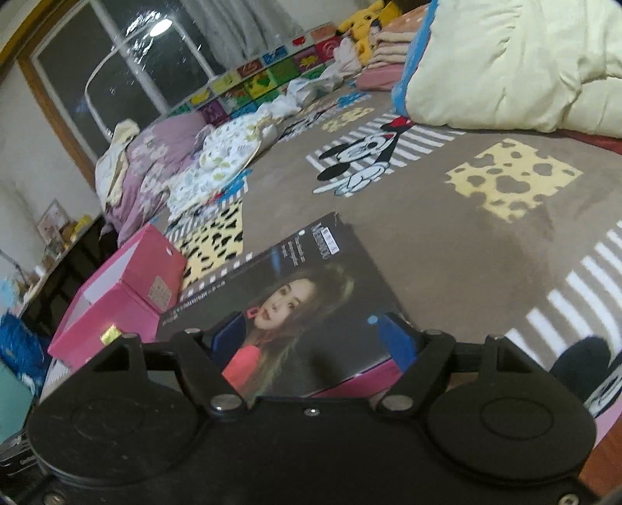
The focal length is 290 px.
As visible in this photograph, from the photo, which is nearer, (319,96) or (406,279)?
(406,279)

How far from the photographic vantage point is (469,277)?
8.50 inches

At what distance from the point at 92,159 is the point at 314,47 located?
5.679ft

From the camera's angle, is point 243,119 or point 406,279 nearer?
point 406,279

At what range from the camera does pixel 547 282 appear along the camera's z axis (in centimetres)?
17.0

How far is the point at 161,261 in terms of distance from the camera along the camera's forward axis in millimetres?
459

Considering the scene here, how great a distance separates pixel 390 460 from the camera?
0.040 metres

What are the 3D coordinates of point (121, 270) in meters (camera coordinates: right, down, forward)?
(-0.408, 0.042, 0.518)

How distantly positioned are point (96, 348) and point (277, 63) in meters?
1.757

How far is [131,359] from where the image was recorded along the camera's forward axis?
2.64 inches

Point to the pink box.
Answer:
[124,287]

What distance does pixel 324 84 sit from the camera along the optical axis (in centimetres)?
128.3

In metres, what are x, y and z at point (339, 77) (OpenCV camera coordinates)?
(0.141, -0.905, 1.313)

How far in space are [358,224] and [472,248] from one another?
14.9cm

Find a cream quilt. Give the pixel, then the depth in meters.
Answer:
(505, 65), 0.268 meters

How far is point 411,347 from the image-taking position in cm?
9.6

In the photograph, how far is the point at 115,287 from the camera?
0.332 m

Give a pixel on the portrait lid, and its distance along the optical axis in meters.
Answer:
[311,287], 0.260 meters

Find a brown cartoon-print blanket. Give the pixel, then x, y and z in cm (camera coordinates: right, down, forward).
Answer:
(466, 217), at (15.8, -3.4, 26.5)

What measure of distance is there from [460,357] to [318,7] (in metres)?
2.066

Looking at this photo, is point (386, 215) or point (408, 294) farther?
point (386, 215)
